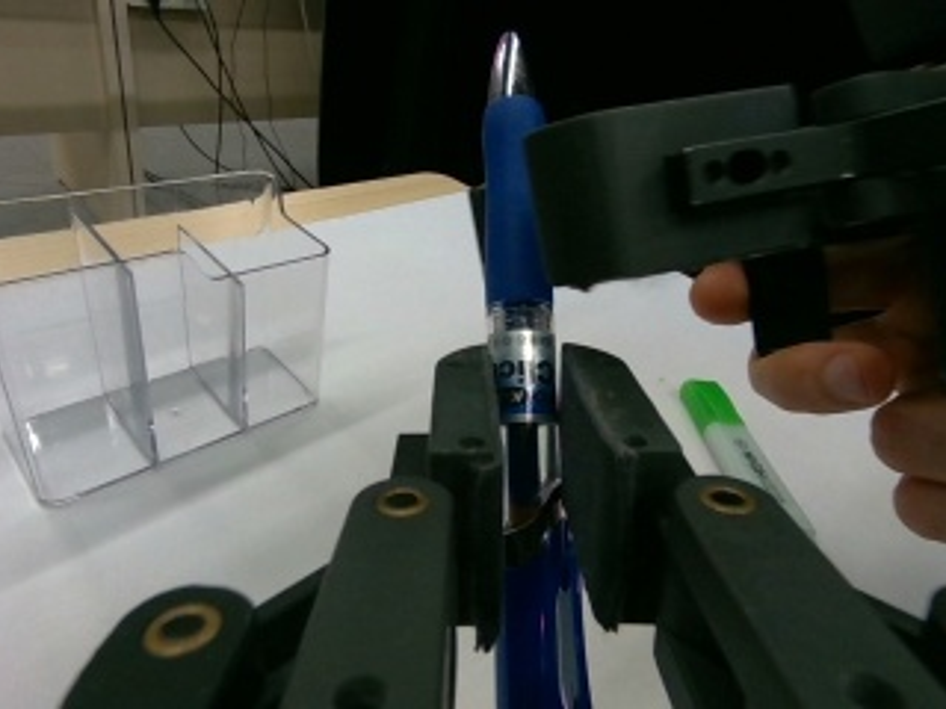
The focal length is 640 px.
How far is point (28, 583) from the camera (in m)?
0.224
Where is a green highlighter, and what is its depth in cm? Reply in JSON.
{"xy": [740, 459], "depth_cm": 32.9}
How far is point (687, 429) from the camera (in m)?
0.363
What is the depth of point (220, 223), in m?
0.297
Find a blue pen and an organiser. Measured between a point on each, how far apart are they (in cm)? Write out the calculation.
Blue pen: pixel (539, 651), depth ≈ 8.5 cm
Organiser: pixel (149, 285), depth ≈ 22.7 cm
Offset across the image ≈ 14.0 cm
Depth offset = 22.7 − 8.5 = 14.2 cm
Distance = √(offset across the image² + depth offset²) = √(14.0² + 14.2²) = 19.9 cm
